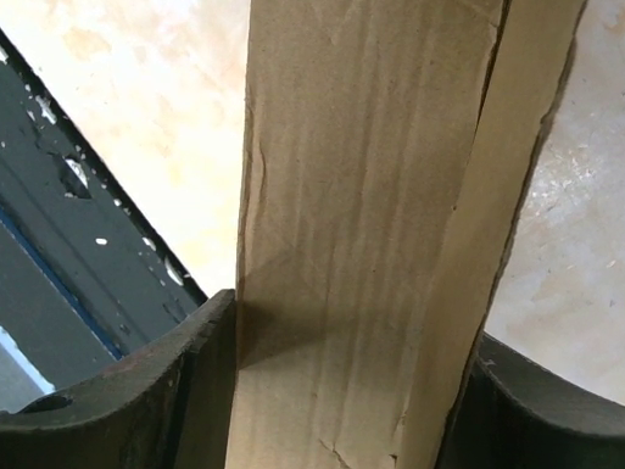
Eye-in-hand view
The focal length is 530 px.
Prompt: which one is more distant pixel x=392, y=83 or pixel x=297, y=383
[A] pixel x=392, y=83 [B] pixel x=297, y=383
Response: [B]

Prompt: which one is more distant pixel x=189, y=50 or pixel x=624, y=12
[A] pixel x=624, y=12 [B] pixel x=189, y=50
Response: [B]

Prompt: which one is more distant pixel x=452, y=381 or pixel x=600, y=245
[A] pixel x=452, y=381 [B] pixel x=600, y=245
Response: [B]

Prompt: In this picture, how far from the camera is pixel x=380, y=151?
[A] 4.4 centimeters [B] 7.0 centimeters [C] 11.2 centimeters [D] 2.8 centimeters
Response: [C]

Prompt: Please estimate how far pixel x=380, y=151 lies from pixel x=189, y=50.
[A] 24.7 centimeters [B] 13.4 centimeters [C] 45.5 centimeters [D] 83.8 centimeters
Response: [B]

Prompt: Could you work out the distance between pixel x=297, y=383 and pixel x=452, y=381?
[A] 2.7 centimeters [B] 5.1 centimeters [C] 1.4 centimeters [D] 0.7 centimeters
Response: [B]

